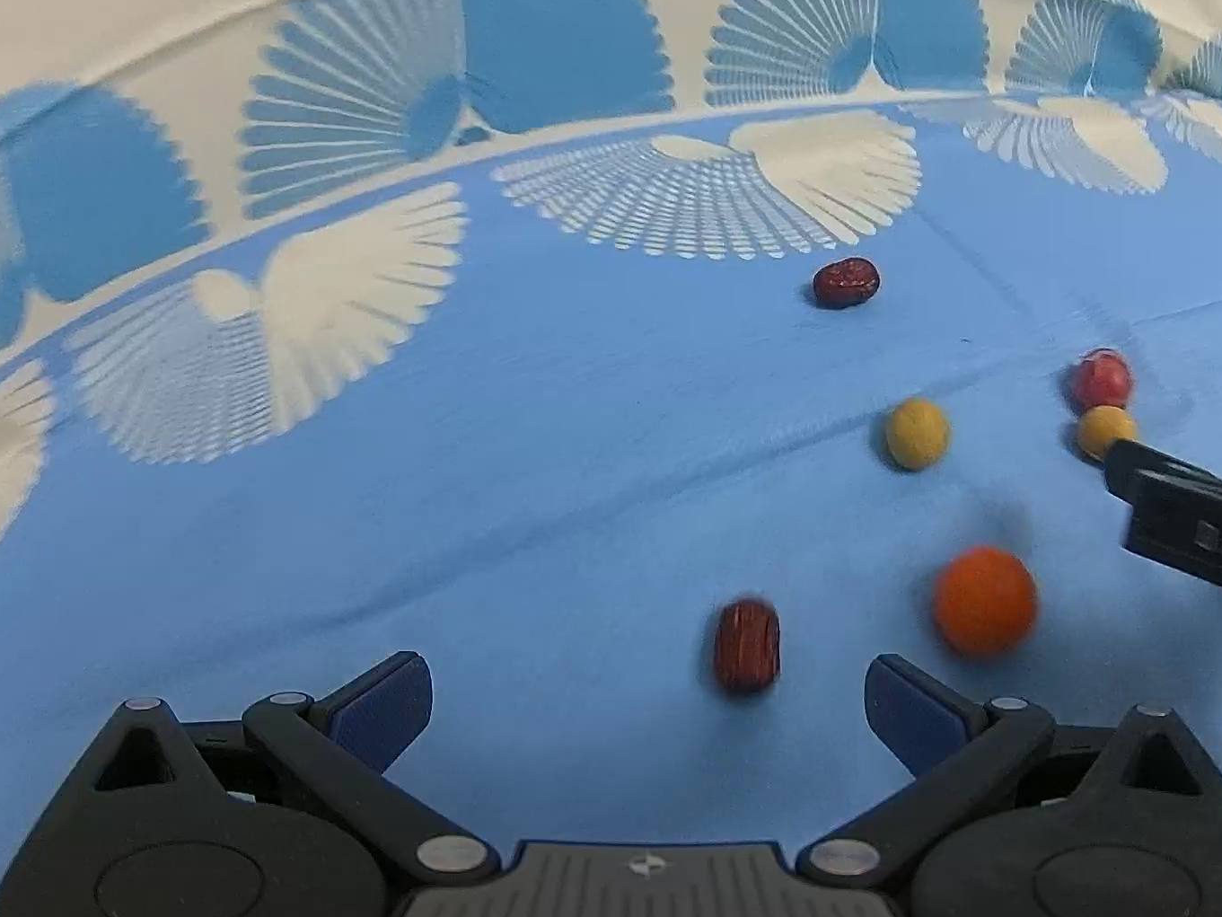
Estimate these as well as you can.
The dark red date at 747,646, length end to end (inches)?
1.2 inches
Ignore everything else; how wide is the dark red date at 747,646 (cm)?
2.1 centimetres
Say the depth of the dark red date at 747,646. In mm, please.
200 millimetres
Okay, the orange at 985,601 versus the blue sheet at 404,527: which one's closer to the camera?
the orange
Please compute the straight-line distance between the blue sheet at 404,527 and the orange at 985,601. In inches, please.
8.3 inches
